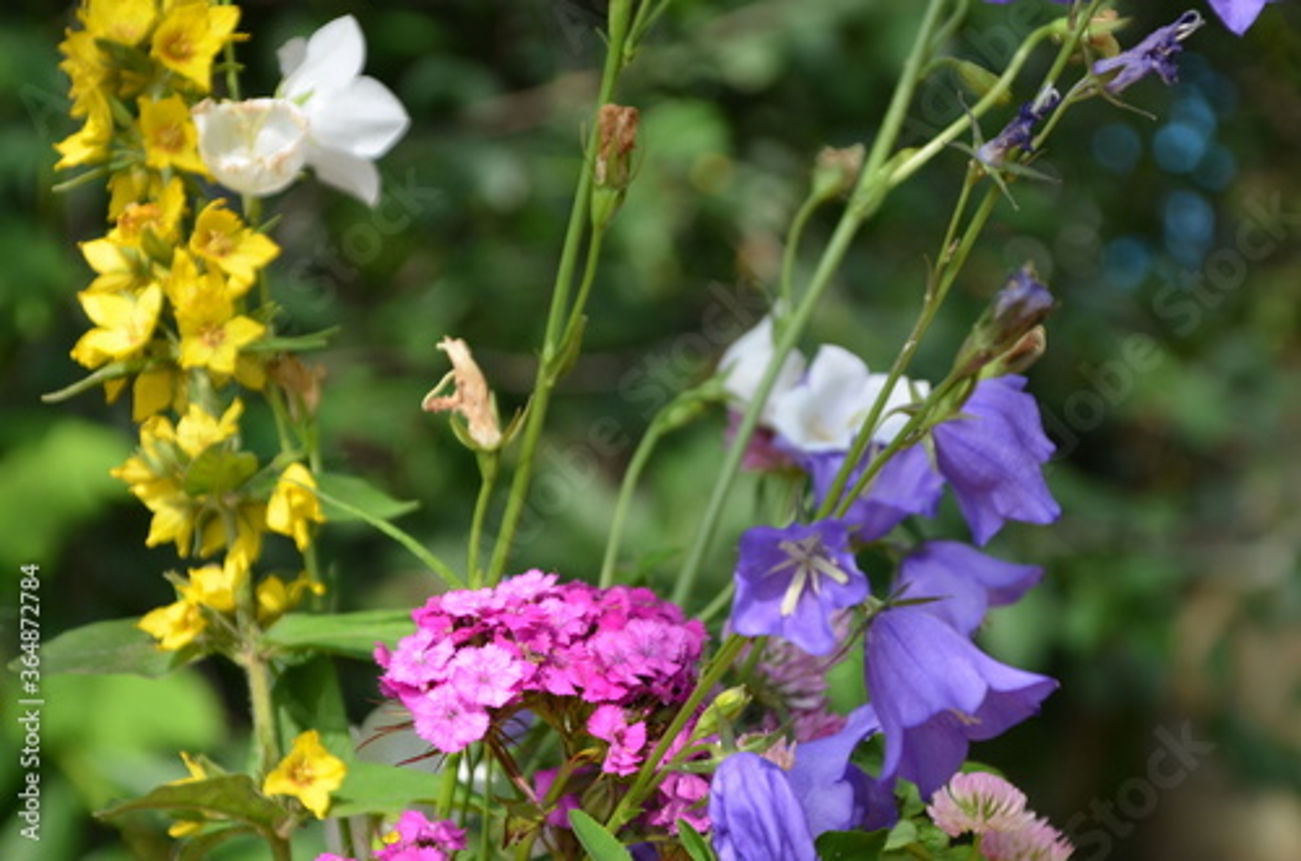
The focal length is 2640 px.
Question: The green leaf at column 209, row 802 closer than 20 centimetres to the lens? Answer yes or no.
Answer: No.

Question: Which lies at the greater depth: the green stem at column 628, row 498 or the violet flower bell at column 940, row 695?
Answer: green stem

Question: Between the white flower at column 342, row 107 and the pink flower cluster at column 539, row 656, which is at greater depth?
Answer: white flower

Question: What's the straight distance from the green leaf at column 209, row 802 over to the violet flower bell at column 940, row 695 (cm)?
Answer: 13.6

Question: Estimate the distance that separates the white flower at column 342, row 107 and the green stem at column 628, row 498. [cm]
Answer: 10.1

